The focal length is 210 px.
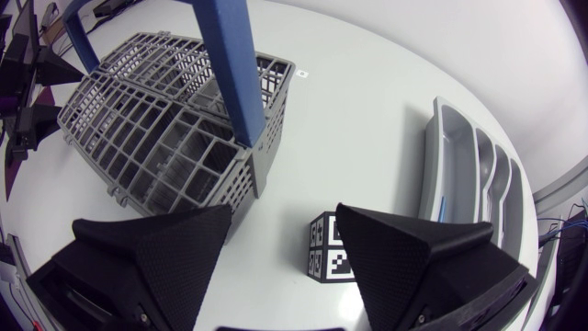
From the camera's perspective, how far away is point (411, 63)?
38.0 centimetres

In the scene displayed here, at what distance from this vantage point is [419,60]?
0.40 metres

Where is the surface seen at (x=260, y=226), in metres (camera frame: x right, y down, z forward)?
(-0.027, 0.076, 0.212)

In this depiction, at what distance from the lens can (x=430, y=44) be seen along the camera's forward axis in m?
0.38

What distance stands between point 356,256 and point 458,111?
31.7 cm

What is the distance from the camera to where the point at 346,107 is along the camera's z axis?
0.974ft

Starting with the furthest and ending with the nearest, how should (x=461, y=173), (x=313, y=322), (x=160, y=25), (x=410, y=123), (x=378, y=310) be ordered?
(x=160, y=25), (x=410, y=123), (x=461, y=173), (x=313, y=322), (x=378, y=310)

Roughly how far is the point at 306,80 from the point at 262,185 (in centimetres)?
19.2

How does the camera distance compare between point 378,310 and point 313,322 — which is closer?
point 378,310

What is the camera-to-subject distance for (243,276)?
0.19m

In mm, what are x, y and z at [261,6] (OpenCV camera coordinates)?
(-63, -384, 442)

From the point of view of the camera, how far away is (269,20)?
40.5 cm

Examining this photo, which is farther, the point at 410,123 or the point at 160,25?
the point at 160,25

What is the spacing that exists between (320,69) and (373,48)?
0.17 meters

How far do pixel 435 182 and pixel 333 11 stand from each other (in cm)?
47.6

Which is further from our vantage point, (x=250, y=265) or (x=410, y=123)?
(x=410, y=123)

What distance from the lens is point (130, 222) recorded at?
0.05m

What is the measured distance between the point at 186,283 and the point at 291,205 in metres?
0.17

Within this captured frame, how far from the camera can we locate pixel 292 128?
10.70 inches

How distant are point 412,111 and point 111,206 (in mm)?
485

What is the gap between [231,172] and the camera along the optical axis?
0.378ft

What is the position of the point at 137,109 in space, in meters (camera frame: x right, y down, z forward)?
(-0.117, -0.036, 0.133)

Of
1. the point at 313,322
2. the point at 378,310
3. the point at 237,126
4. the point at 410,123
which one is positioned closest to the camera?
the point at 378,310
